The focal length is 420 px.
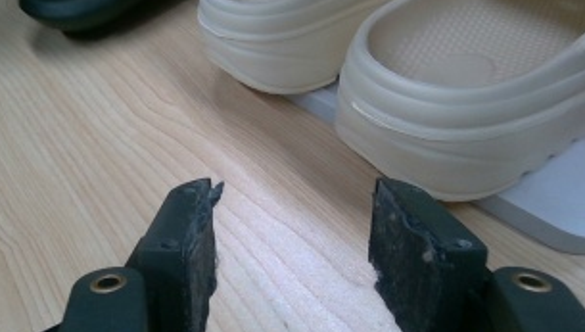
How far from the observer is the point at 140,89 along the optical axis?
0.267 meters

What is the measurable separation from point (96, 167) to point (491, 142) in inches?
7.62

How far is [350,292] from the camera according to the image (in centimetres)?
17.1

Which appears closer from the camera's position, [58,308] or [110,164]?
[58,308]

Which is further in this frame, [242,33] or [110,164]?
[110,164]

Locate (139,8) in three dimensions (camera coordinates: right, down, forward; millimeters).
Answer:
(-124, -127, 334)

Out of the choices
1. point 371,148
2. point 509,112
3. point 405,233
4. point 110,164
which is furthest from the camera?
point 110,164

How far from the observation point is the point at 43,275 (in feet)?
0.603

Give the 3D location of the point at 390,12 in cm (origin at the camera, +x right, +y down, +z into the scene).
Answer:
(4.1, -6.5, 18.5)

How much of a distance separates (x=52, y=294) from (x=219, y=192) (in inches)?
3.52

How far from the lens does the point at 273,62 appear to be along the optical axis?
0.211 metres

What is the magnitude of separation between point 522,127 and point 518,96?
1.3 centimetres

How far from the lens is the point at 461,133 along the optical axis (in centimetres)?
15.2

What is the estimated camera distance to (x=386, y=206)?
0.322 feet

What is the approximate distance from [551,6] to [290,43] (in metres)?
0.133

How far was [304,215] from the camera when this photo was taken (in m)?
0.197

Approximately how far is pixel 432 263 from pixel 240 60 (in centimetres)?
16.4

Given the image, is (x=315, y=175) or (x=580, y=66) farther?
(x=315, y=175)

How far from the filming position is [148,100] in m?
0.259

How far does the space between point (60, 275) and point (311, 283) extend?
0.116 m

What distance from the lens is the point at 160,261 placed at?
0.070m

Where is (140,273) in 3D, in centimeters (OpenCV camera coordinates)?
(-2.6, 1.9, 6.9)

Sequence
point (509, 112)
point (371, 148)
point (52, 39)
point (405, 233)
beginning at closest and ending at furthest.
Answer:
1. point (405, 233)
2. point (509, 112)
3. point (371, 148)
4. point (52, 39)
